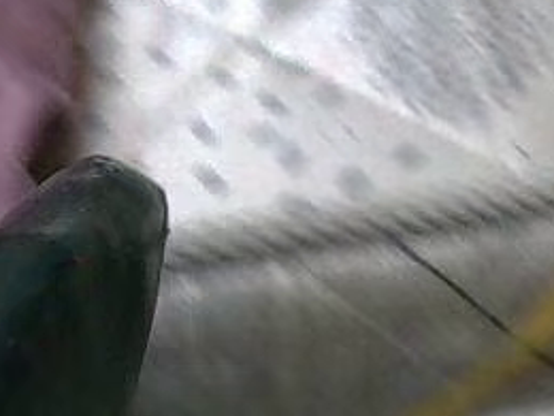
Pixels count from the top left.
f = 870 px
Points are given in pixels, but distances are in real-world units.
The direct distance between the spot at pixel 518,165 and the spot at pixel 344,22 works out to 76 millimetres.
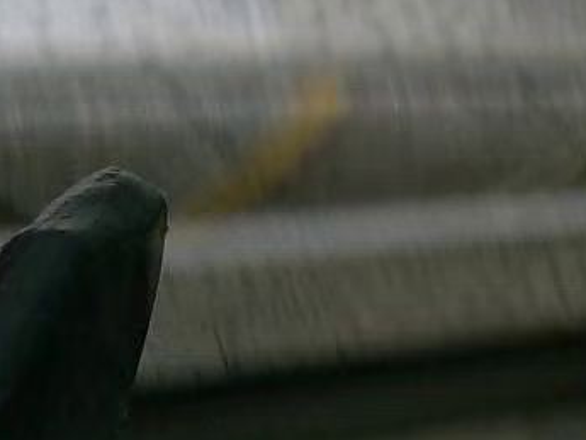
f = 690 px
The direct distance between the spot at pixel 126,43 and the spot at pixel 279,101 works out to 63 millimetres.
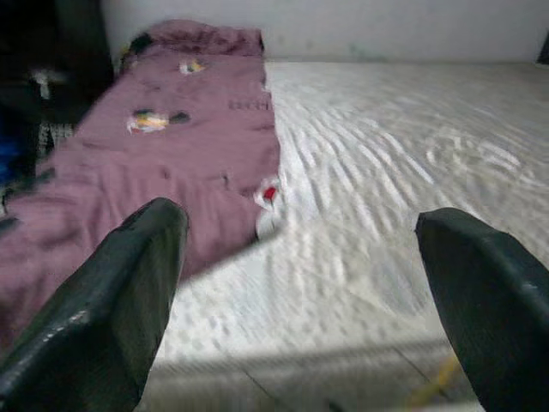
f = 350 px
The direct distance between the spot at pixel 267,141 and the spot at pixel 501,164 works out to 455 millimetres.
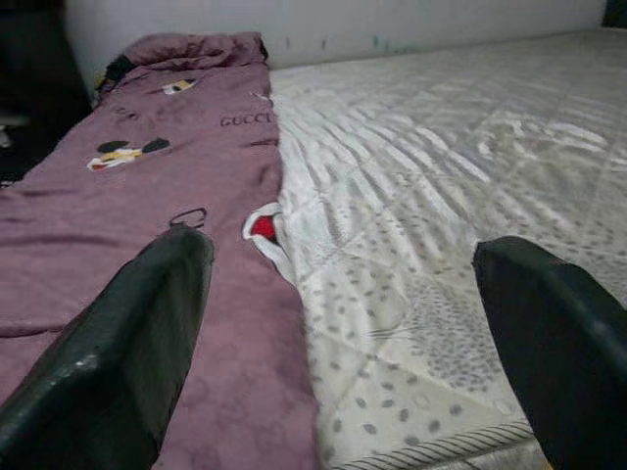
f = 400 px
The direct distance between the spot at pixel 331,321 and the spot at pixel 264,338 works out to 78 millimetres.
